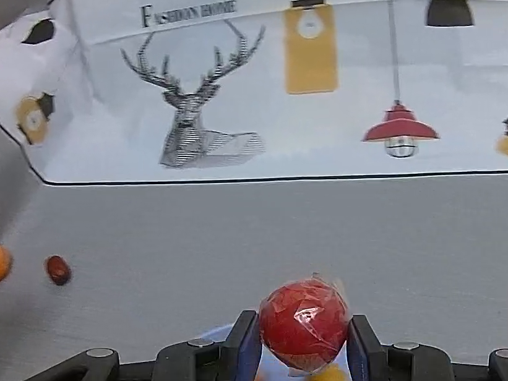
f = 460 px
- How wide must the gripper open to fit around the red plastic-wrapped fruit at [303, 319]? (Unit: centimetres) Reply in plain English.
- My estimate is 2.7 cm.
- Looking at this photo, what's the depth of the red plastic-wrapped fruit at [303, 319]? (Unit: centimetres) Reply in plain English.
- 13.2 cm, roughly.
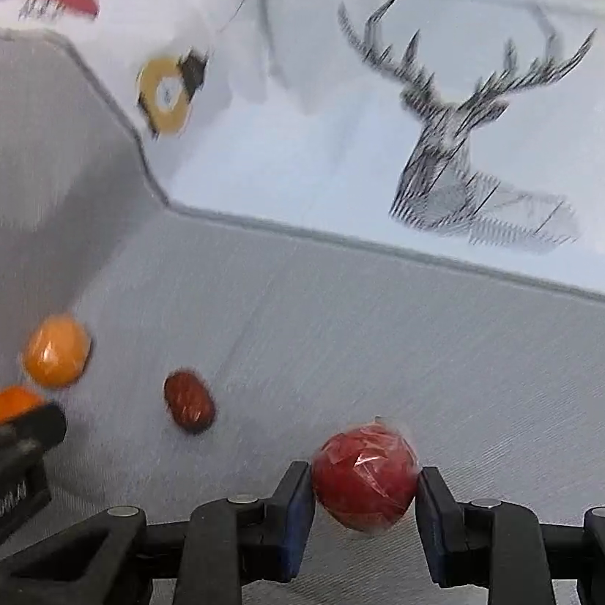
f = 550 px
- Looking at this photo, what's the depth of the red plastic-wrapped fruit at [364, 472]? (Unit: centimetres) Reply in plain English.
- 13.2 cm, roughly.
